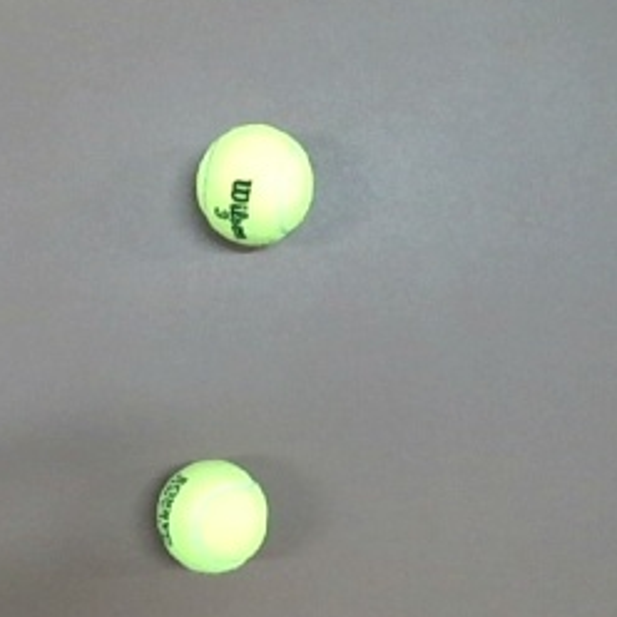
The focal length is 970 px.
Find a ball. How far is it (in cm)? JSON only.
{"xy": [255, 172], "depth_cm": 53.0}
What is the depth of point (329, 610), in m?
0.629
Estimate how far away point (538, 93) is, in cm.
58.5
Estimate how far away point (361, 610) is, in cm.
62.9
